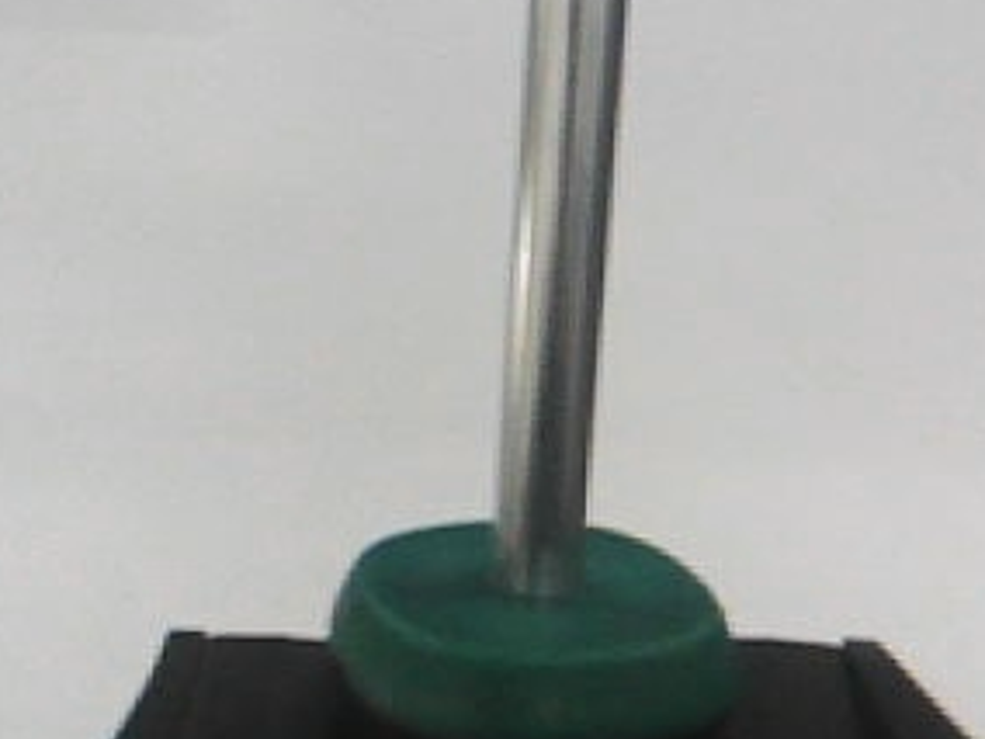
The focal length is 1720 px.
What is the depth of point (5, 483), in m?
0.632
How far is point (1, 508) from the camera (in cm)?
62.3
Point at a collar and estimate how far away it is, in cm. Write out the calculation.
Location: (532, 636)
Endpoints: (331, 636), (730, 636)
Size in the image = 730 - 331 = 399 px
Actual size ≈ 2.3 cm
Distance = focal length · actual size / size in the image = 1720 · 2.3 / 399 = 9.9 cm
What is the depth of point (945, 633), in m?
0.572
